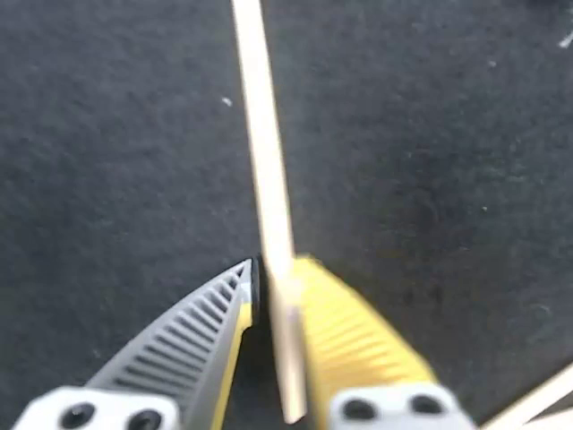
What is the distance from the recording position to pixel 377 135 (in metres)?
0.116

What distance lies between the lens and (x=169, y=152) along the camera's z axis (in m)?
0.120

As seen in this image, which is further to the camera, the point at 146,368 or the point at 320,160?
the point at 320,160

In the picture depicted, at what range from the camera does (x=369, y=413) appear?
0.072m

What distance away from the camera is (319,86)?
0.113 metres

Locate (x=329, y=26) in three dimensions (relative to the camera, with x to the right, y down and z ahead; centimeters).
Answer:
(1.4, -4.9, 10.8)

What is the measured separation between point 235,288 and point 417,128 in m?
0.068

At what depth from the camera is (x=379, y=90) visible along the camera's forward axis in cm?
11.3

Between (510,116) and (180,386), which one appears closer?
(180,386)

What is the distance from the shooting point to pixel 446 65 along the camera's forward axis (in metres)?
0.111

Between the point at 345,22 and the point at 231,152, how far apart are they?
0.047 m

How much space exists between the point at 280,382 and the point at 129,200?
0.257 ft

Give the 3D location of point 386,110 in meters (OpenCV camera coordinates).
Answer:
(0.031, -0.028, 0.114)

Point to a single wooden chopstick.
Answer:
(265, 152)

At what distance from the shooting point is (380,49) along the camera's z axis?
110mm

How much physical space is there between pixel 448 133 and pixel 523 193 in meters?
0.029

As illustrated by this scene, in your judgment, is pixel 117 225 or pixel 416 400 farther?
pixel 117 225

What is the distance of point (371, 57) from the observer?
0.362ft
